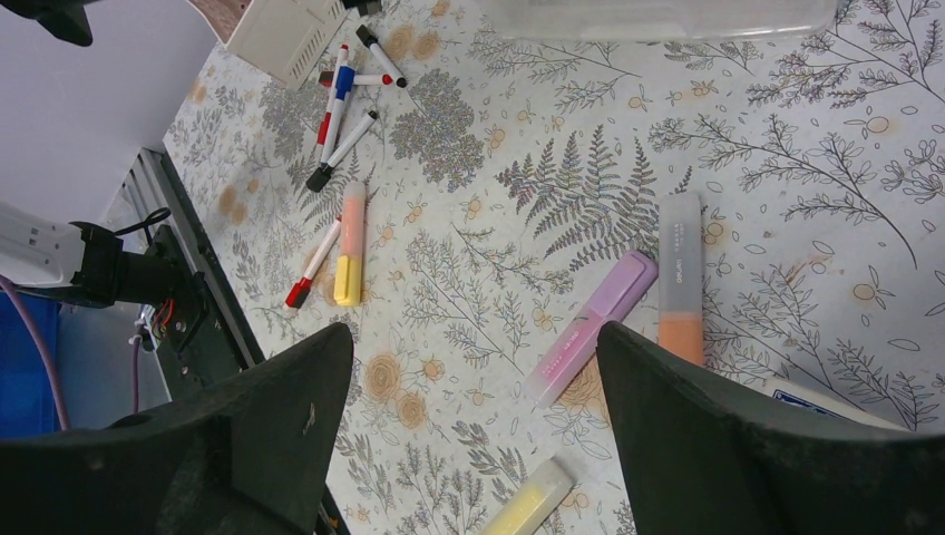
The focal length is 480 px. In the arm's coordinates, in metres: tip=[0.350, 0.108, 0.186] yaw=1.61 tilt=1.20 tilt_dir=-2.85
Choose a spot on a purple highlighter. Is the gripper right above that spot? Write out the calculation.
Purple highlighter: at (619, 294)
Going straight down, the gripper lands at: (638, 364)
Gap right in the image ≈ -0.003 m
Gap up in the image ≈ 0.040 m
Image right, in the arm's axes = (cos(yaw), sin(yaw)) = (cos(1.61), sin(1.61)) = (-0.039, 0.999)
Image up, in the arm's axes = (-sin(yaw), cos(yaw)) = (-0.999, -0.039)
Move = gap right × image right + gap up × image up = -0.003 × (-0.039, 0.999) + 0.040 × (-0.999, -0.039) = (-0.040, -0.005) m
Goal = tip + move = (0.350, 0.108) + (-0.040, -0.005) = (0.310, 0.103) m
Length of the move = √((-0.040)² + (-0.005)²) = 0.040 m
Lined up (within 0.02 m)? 0.040 ≥ 0.02, so no
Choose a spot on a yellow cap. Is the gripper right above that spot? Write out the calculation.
Yellow cap: at (349, 264)
Going straight down, the gripper lands at: (638, 364)
Gap right in the image ≈ -0.244 m
Gap up in the image ≈ 0.097 m
Image right, in the arm's axes = (cos(yaw), sin(yaw)) = (cos(1.61), sin(1.61)) = (-0.039, 0.999)
Image up, in the arm's axes = (-sin(yaw), cos(yaw)) = (-0.999, -0.039)
Move = gap right × image right + gap up × image up = -0.244 × (-0.039, 0.999) + 0.097 × (-0.999, -0.039) = (-0.087, -0.248) m
Goal = tip + move = (0.350, 0.108) + (-0.087, -0.248) = (0.263, -0.140) m
Length of the move = √((-0.087)² + (-0.248)²) = 0.263 m
Lined up (within 0.02 m)? 0.263 ≥ 0.02, so no
